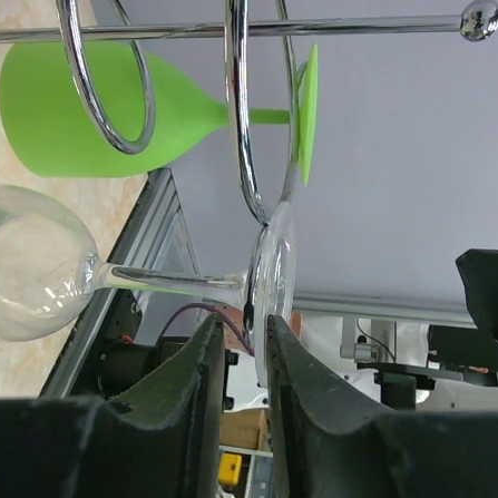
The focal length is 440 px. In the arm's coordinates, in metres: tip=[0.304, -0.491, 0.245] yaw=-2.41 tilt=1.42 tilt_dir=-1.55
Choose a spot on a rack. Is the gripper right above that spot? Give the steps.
Rack: at (478, 21)
Where the gripper would land: (41, 316)
Offset right in the picture ~ 0.024 m
Offset up in the picture ~ 0.105 m
Picture right, in the arm's axes = (cos(yaw), sin(yaw)) = (cos(-2.41), sin(-2.41)) = (-0.744, -0.668)
Picture up, in the arm's axes = (-sin(yaw), cos(yaw)) = (0.668, -0.744)
Move = offset right * picture right + offset up * picture up = 0.024 * (-0.744, -0.668) + 0.105 * (0.668, -0.744) = (0.052, -0.094) m
New position = tip + move = (0.304, -0.491) + (0.052, -0.094) = (0.356, -0.585) m
Length of the move = sqrt(0.052**2 + (-0.094)**2) = 0.107 m
Lined up (within 0.02 m)? 0.107 >= 0.02, so no
